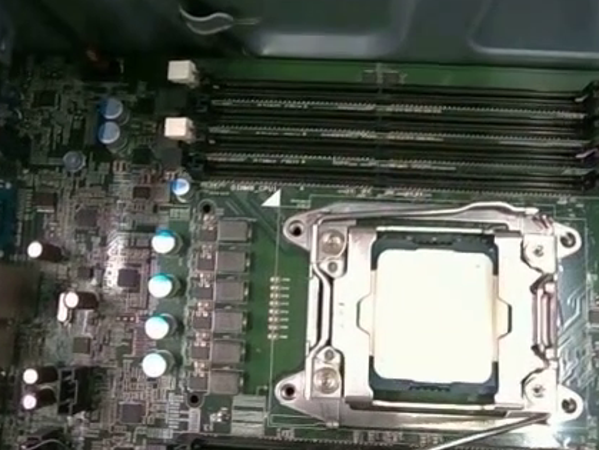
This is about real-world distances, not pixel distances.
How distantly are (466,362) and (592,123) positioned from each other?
92 millimetres

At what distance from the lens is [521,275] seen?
0.19m

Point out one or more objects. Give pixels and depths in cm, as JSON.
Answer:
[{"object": "cpu cover", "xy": [340, 326], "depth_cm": 18.7}]

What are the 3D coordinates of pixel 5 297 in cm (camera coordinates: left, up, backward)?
(9.3, -2.3, -17.7)

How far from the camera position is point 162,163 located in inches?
7.33

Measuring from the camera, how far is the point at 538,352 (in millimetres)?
184

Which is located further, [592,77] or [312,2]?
[592,77]

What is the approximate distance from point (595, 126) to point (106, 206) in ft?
0.56

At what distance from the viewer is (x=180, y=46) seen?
0.675 ft

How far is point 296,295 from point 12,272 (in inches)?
3.66

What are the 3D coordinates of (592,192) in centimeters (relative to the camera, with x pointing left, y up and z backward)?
(-10.2, 1.1, -19.5)

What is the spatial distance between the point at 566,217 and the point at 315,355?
100 millimetres

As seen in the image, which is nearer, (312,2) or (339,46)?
(312,2)

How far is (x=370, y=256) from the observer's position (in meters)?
0.19

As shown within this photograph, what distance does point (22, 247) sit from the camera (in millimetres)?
200

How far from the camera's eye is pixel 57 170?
0.674 ft

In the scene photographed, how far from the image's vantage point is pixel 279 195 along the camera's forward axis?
201mm
